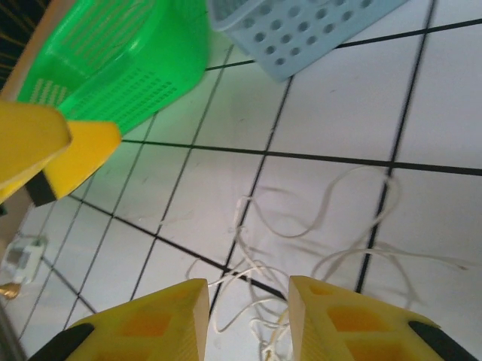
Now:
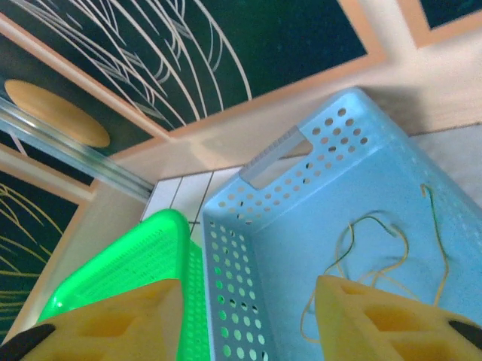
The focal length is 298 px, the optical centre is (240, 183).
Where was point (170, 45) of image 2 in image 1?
out of view
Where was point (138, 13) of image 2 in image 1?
out of view
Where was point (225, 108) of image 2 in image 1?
out of view
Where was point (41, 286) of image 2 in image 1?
[28, 56]
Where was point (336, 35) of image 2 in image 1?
out of view
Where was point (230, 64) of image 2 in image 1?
out of view
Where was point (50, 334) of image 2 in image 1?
on the gripper
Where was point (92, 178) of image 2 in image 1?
out of view
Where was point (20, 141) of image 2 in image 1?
out of view
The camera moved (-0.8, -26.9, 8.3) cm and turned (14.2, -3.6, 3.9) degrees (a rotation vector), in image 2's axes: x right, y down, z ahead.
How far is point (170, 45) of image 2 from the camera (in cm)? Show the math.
Same point in image 1: out of view, so can't triangulate
Estimated depth ~ 29.1 cm
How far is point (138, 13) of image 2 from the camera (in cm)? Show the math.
Same point in image 1: out of view, so can't triangulate
Estimated depth ~ 26.7 cm
